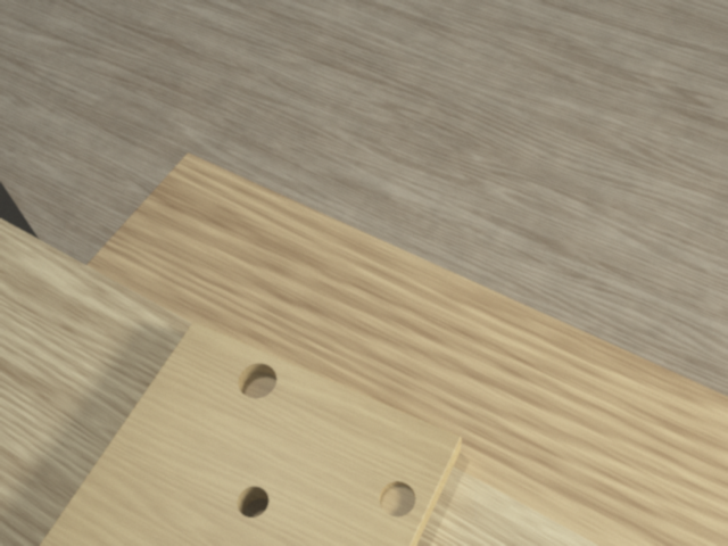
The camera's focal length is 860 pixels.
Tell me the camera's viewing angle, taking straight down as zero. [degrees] 33
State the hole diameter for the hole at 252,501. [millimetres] 16
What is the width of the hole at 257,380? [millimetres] 21
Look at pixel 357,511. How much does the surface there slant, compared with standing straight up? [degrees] 90
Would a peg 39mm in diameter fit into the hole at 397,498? no
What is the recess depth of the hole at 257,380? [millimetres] 11
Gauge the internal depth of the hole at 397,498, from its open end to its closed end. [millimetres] 5
